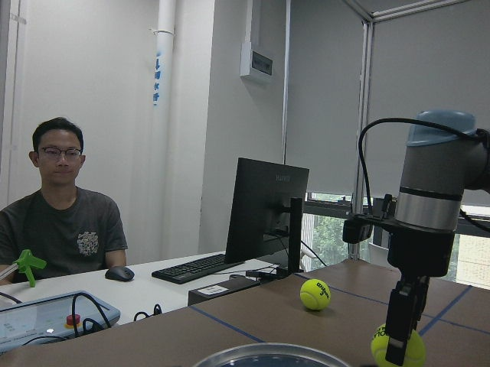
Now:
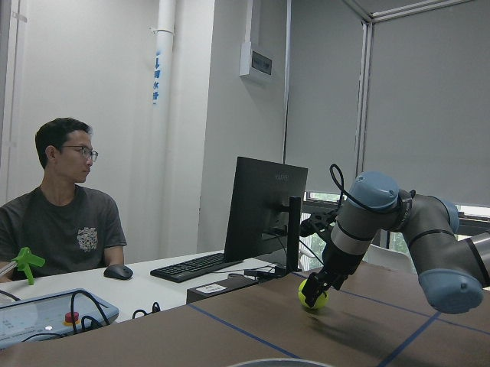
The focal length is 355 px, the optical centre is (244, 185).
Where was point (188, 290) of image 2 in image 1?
[190, 292]
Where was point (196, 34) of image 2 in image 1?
[196, 35]
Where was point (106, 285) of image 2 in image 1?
[107, 287]
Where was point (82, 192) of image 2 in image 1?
[83, 195]
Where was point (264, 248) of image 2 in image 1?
[266, 249]
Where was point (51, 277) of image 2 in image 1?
[52, 280]
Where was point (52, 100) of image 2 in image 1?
[52, 102]
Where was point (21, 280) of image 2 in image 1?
[22, 282]
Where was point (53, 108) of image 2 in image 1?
[53, 110]
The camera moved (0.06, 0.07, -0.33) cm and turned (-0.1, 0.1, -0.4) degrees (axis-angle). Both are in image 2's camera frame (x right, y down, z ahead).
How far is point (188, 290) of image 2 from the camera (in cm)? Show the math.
Match in image 1: (190, 292)
Lens distortion: small
With the camera's turn undone = (190, 292) rotated by (0.1, -0.1, 0.4) degrees = (189, 291)
Shift in x = 189 - 188 = 1 px, too small to triangulate
Depth by eye ≈ 98.4 cm
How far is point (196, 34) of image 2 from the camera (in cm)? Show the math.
Match in image 1: (196, 35)
Lens distortion: small
With the camera's turn undone = (196, 35) rotated by (0.1, -0.1, 0.4) degrees = (196, 34)
Shift in x = 196 - 196 = 0 px, too small to triangulate
Depth by eye ≈ 246.2 cm
